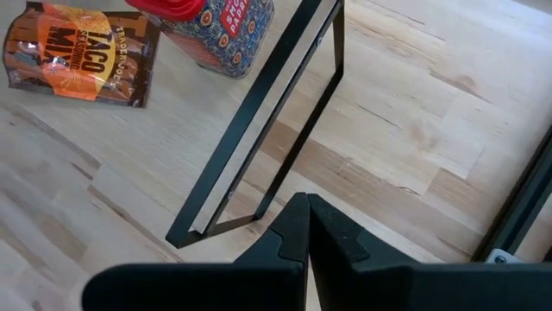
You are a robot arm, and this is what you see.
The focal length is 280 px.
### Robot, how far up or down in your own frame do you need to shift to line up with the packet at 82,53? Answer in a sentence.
That's 5.5 cm up, gripper frame.

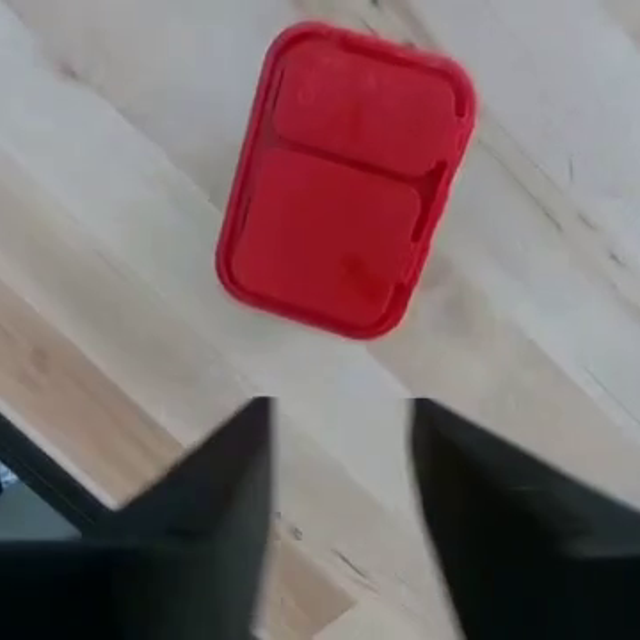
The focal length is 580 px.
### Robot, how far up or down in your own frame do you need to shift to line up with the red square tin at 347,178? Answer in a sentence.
That's 4.0 cm up, gripper frame.

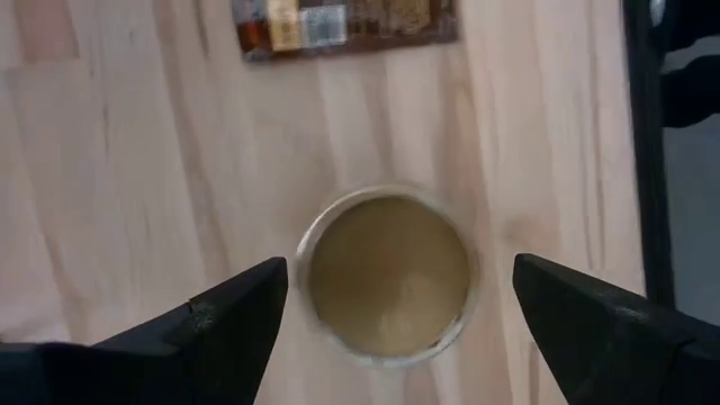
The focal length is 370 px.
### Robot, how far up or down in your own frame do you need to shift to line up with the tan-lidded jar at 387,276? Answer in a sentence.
That's 0.4 cm down, gripper frame.

